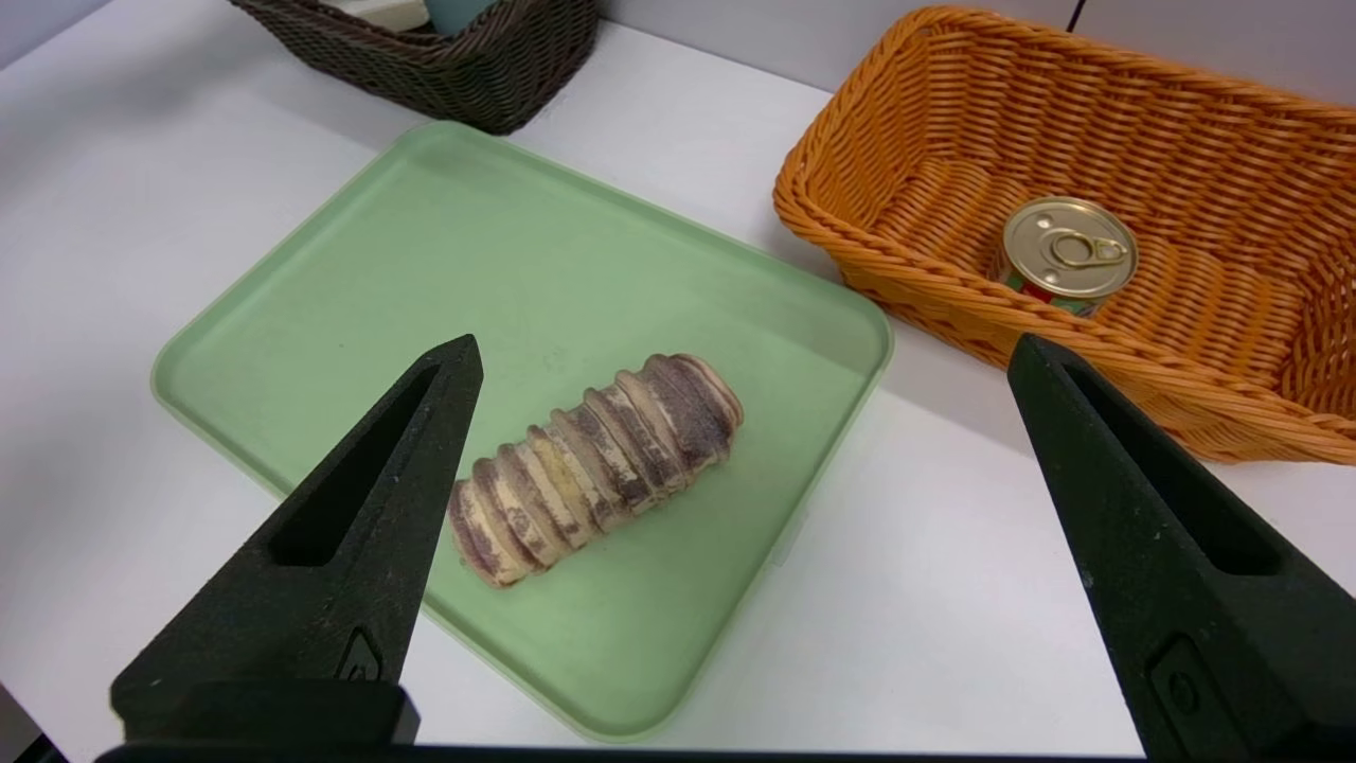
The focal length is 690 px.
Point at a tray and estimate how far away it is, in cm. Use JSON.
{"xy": [473, 242], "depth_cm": 45.6}
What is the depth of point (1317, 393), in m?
0.320
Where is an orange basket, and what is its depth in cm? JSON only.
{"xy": [991, 112], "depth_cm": 41.4}
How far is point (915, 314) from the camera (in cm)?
38.1
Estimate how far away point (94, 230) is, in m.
0.497
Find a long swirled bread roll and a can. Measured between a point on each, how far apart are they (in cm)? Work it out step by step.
Long swirled bread roll: at (619, 451), depth ≈ 32.6 cm
Can: at (1066, 261), depth ≈ 34.9 cm
Difference across the image ≈ 24.5 cm
Depth difference = 34.9 - 32.6 = 2.3 cm
Distance = √(difference across the image² + depth difference²) = √(24.5² + 2.3²) = 24.6 cm
